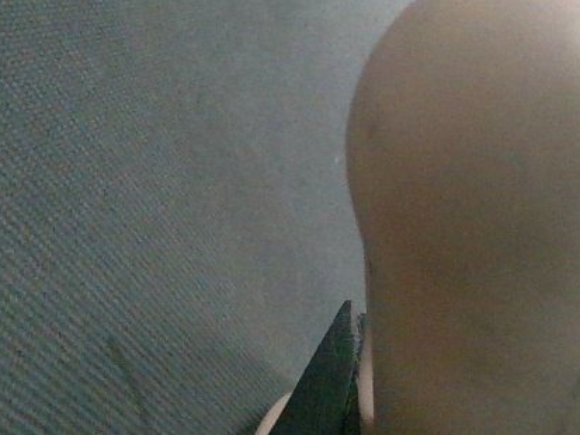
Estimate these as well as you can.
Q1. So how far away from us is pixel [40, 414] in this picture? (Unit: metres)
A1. 0.14

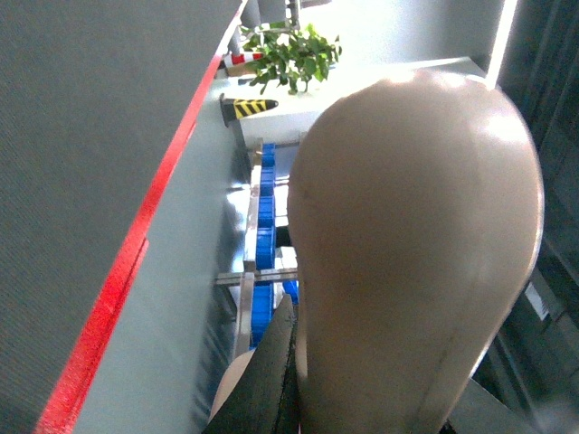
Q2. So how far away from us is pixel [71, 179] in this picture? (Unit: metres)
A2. 0.28

